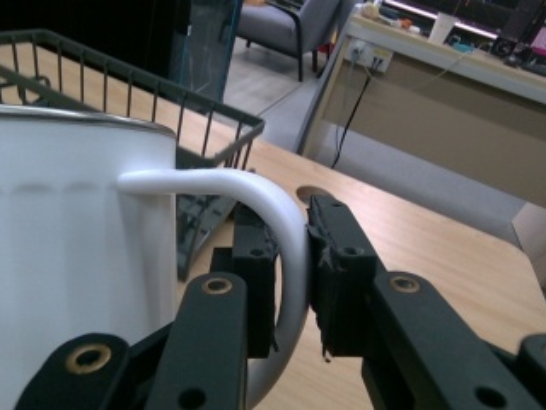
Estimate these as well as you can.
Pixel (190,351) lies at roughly 0.054 meters from the camera.
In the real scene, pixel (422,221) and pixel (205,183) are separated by 0.405 meters, point to point.
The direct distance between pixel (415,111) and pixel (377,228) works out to 1.240 meters.
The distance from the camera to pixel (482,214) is 2.139 meters.
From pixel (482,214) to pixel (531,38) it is 0.931 meters.
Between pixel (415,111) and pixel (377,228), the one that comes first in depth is pixel (377,228).
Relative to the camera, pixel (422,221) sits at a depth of 0.447 meters.
